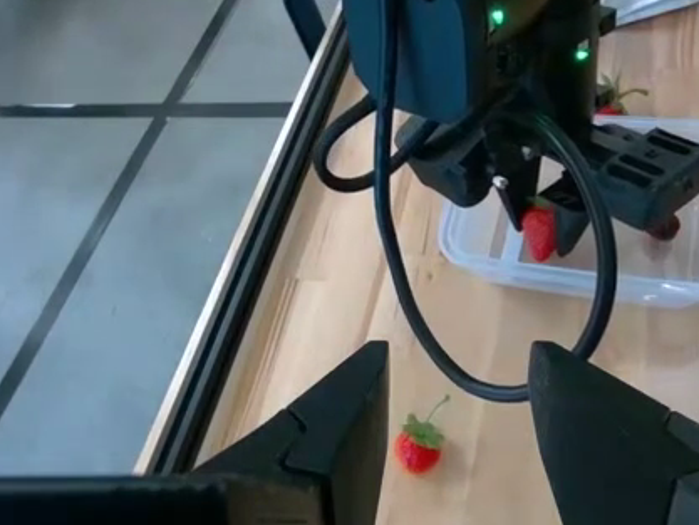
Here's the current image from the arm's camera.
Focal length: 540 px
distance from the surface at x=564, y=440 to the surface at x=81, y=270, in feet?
6.5 feet.
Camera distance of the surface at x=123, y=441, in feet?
4.8 feet.
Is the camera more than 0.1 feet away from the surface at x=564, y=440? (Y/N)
Y.
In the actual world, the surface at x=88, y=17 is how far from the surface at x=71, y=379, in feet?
6.4 feet.
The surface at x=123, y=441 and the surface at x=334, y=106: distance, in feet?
4.1 feet.
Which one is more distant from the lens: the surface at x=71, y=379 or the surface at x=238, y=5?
The surface at x=238, y=5.
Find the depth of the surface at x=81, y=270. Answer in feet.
6.1 feet.
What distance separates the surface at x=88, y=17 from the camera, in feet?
9.1 feet.
